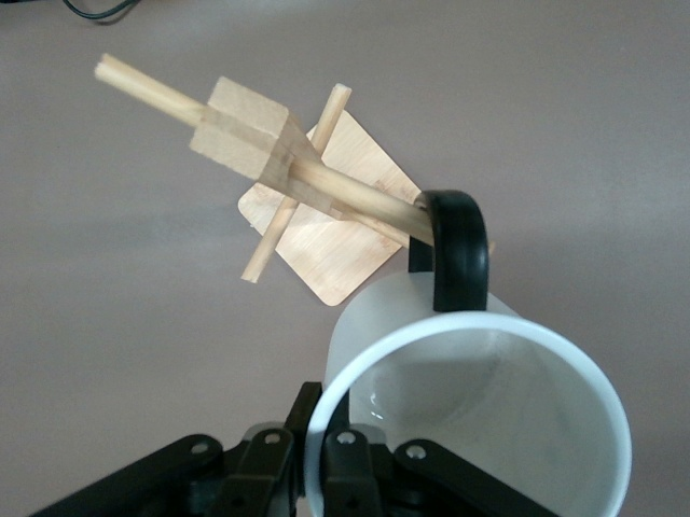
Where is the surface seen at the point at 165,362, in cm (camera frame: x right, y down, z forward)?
(-21.5, 11.7, 48.8)

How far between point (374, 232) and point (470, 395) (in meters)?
0.284

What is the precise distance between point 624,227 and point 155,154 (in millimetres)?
530

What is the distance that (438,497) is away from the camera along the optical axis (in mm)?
98

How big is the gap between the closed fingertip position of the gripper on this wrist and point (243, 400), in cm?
35.4

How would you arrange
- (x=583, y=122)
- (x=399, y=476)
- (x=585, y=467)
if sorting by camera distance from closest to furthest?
(x=399, y=476) → (x=585, y=467) → (x=583, y=122)

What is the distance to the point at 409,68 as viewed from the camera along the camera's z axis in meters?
0.456

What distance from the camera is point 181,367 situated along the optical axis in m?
0.487

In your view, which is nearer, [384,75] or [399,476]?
[399,476]

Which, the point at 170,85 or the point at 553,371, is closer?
the point at 553,371

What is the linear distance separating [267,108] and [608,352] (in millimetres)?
476

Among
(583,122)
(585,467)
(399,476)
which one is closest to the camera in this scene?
(399,476)

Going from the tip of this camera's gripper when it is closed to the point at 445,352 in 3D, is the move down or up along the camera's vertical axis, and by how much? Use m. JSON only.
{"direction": "up", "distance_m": 0.022}

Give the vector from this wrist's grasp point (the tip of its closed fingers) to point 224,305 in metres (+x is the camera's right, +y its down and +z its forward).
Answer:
(-0.132, -0.014, 0.317)

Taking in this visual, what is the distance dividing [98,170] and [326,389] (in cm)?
48.1

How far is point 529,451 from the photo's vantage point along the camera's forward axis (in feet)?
0.514

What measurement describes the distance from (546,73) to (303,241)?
320 millimetres

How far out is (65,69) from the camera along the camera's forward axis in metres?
0.478

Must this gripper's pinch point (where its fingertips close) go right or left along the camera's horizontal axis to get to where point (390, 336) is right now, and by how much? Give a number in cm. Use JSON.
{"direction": "right", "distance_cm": 2.2}

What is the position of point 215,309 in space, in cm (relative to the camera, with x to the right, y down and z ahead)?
(-15.4, 5.4, 48.2)

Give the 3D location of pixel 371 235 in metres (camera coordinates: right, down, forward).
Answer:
(0.025, -0.030, 0.459)

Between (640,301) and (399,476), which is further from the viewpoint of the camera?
(640,301)

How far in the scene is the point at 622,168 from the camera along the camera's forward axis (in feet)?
1.472

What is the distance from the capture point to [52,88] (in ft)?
1.573

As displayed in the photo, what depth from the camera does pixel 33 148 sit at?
484 millimetres

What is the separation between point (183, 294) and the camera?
1.584ft
